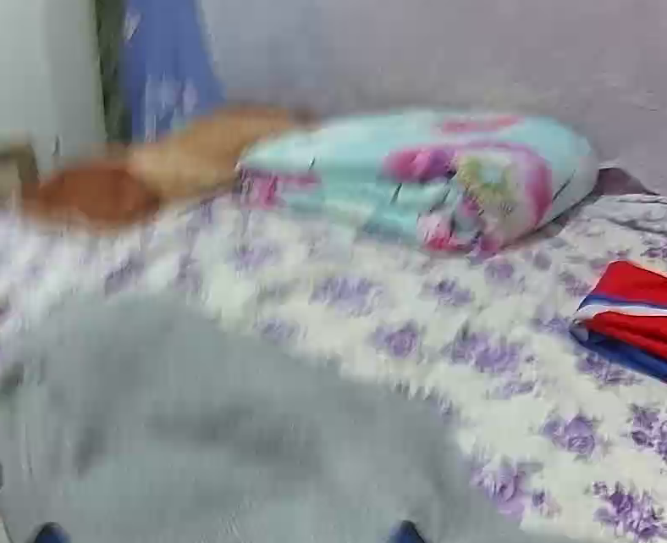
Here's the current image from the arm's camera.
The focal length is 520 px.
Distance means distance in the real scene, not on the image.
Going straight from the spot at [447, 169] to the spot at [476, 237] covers 83 mm.
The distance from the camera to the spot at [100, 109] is 1675 mm.
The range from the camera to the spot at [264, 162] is 806 mm.
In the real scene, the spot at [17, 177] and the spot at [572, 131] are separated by 1525 mm, point to point.
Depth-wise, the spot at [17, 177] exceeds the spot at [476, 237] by 849 mm.
